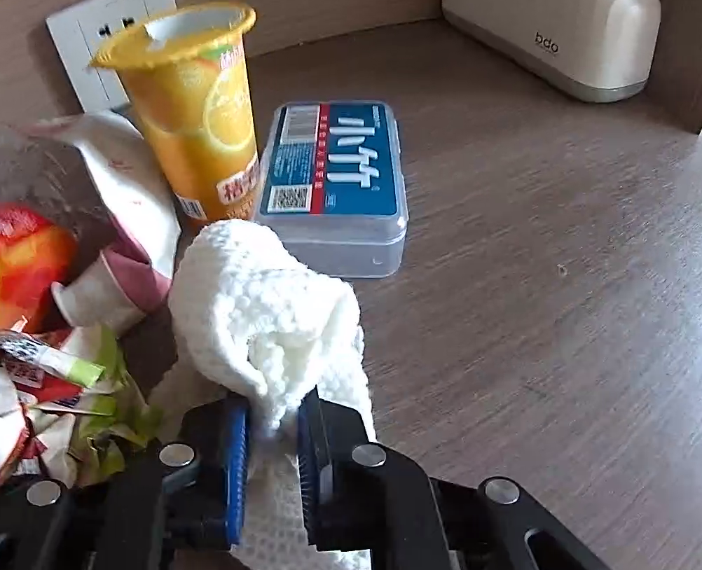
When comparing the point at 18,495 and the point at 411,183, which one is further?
the point at 411,183

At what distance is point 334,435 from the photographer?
3.55 inches

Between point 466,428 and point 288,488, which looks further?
point 466,428

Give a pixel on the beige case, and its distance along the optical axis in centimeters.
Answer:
[551,12], 22.3 centimeters

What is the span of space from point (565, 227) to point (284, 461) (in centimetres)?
15.8

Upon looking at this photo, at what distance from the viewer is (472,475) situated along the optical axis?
0.12 metres

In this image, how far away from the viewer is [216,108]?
13.2cm

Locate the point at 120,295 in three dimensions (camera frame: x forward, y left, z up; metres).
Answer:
(0.130, 0.077, -0.004)

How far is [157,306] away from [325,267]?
0.06m

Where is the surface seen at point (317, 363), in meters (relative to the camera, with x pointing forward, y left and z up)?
(0.107, 0.008, -0.020)

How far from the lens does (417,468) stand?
7.8 centimetres

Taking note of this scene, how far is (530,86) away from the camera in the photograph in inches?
10.23

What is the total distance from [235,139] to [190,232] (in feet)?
0.17

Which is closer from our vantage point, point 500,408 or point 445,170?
point 500,408

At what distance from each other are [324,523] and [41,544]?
0.05m

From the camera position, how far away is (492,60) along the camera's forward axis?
0.28 metres

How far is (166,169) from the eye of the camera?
0.15m

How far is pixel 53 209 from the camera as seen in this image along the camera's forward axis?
0.464 feet
